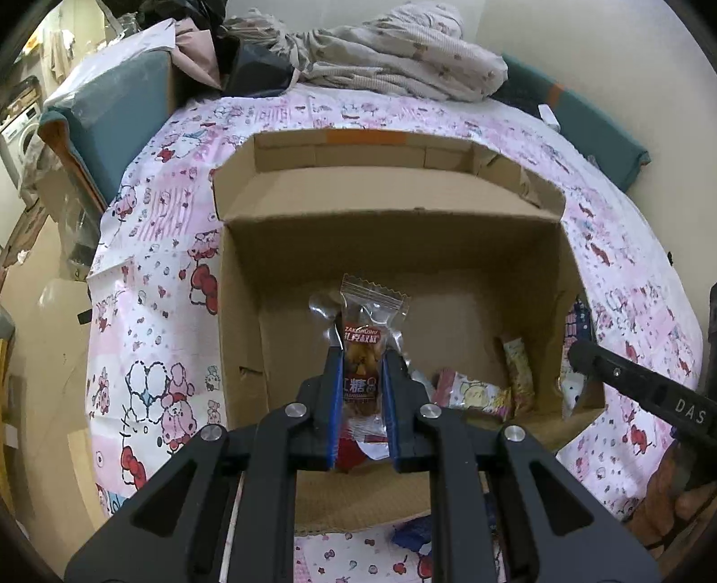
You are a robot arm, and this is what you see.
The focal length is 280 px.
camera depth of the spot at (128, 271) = 259 mm
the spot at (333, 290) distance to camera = 245 mm
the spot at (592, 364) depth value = 120 mm
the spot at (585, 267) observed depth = 355 mm
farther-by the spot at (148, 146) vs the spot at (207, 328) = 146 mm
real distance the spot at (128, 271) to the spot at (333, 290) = 267 mm
